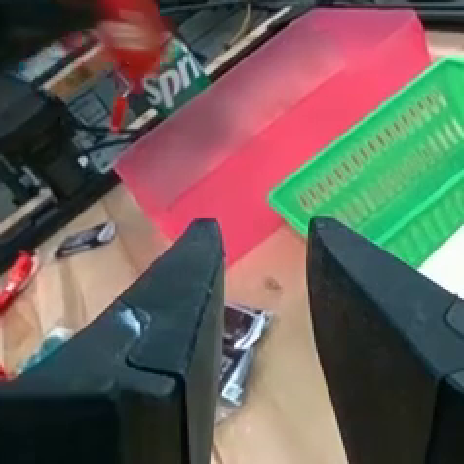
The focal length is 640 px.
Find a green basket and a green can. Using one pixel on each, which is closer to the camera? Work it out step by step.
Green basket: at (420, 164), depth ≈ 41.0 cm
Green can: at (180, 80), depth ≈ 63.9 cm
Compare the depths: 41.0 < 63.9
Answer: green basket
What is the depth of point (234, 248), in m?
0.463
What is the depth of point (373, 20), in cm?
53.6
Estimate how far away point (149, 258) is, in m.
0.552
